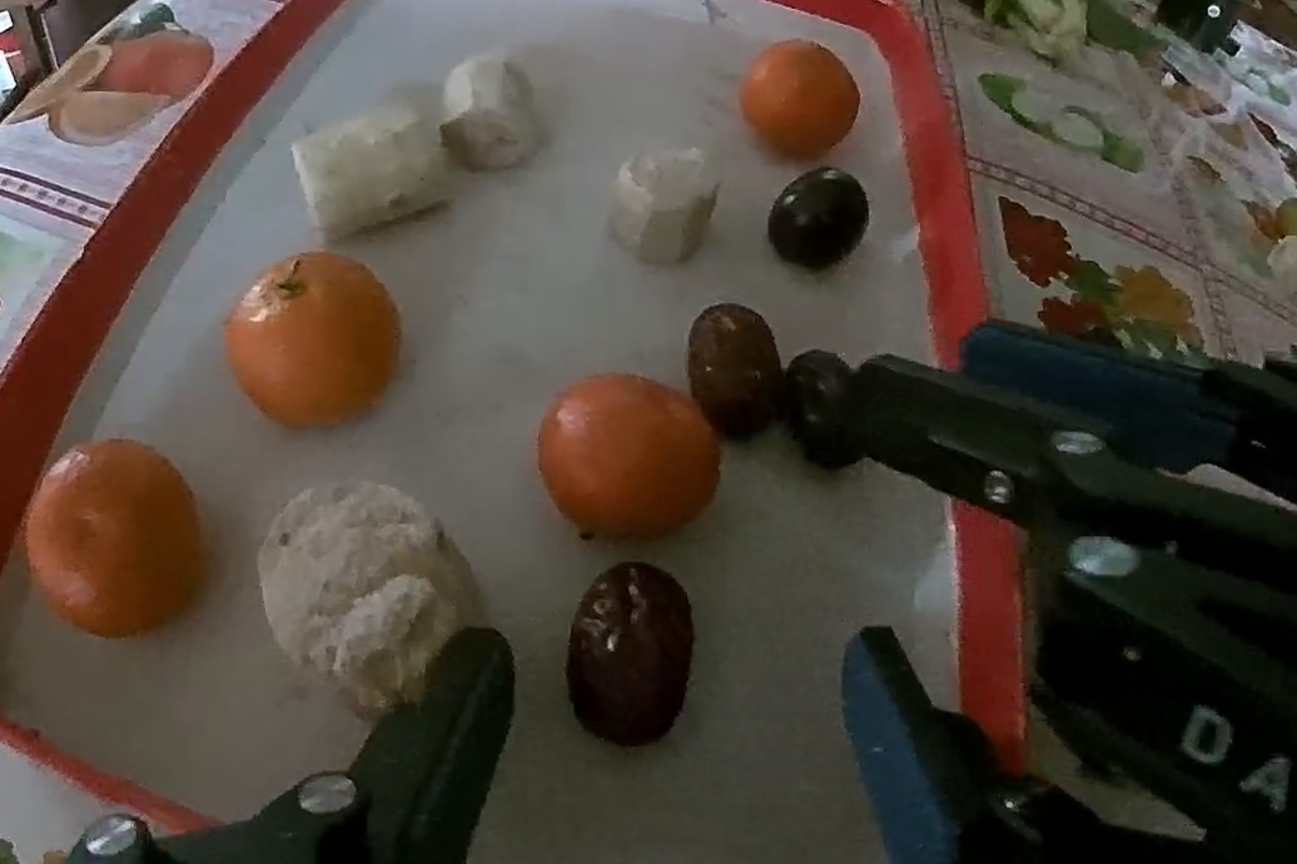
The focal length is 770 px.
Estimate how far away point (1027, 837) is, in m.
0.07
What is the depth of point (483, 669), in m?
0.10
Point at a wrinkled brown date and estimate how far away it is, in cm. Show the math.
Location: (634, 619)
Edge pixels: (616, 743), (642, 562)
Span in pixels = sqrt((642 - 616)**2 + (743 - 562)**2) = 183 px
Real span ~ 3.1 cm
Depth = focal length * real span / span in pixels = 770 * 3.1 / 183 = 13.0 cm
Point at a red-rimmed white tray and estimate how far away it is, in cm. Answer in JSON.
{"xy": [634, 30], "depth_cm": 24.4}
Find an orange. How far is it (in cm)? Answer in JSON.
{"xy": [112, 522], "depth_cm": 10.2}
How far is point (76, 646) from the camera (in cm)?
11.3
